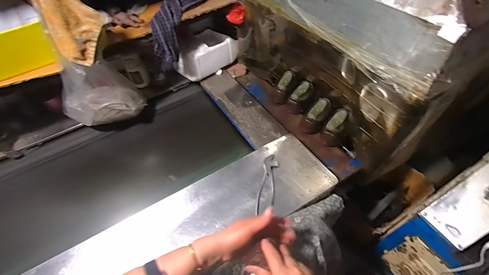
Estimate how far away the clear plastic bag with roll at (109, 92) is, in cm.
80.2
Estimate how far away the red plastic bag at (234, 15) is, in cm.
90.5
